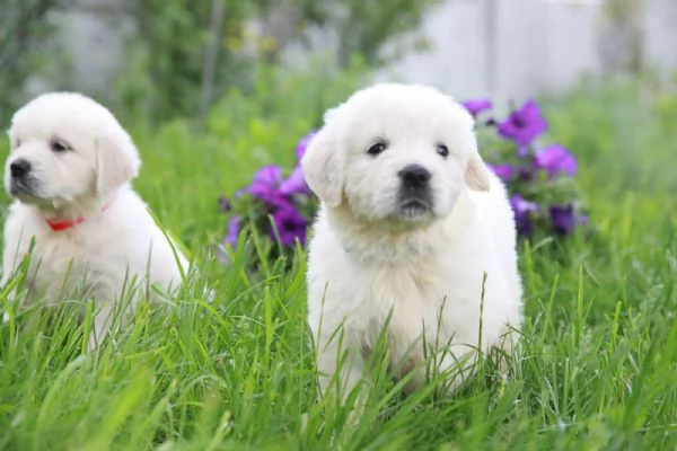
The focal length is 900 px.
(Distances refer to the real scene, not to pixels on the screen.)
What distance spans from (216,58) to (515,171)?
530cm

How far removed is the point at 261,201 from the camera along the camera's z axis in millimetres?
4371

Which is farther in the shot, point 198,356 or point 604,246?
point 604,246

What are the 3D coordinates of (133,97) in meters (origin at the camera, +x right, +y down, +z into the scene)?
(-1.92, -1.20, 8.45)

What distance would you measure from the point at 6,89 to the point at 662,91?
1290 centimetres

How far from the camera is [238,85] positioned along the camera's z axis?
32.0 feet

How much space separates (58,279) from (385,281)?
4.39 ft

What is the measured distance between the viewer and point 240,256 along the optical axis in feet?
10.1

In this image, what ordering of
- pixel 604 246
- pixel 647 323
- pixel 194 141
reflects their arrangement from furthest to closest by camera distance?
pixel 194 141
pixel 604 246
pixel 647 323

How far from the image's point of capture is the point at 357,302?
8.62 ft

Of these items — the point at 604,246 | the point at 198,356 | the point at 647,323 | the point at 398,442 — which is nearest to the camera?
the point at 398,442

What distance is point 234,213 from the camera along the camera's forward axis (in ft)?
14.6

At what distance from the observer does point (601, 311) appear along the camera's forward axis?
12.1 ft

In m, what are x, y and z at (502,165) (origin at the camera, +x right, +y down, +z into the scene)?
(0.91, -0.33, 4.96)

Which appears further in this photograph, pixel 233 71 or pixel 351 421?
pixel 233 71

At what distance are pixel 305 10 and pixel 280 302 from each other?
32.5ft

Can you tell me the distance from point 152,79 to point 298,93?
1.89 m

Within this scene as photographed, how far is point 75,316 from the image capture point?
2820 mm

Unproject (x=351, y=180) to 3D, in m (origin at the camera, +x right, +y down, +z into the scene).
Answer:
(0.04, -0.13, 2.67)

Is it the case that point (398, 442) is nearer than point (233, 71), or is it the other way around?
point (398, 442)

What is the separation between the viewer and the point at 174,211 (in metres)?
4.60

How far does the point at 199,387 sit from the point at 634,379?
1.18 meters

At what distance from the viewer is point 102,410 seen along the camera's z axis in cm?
199
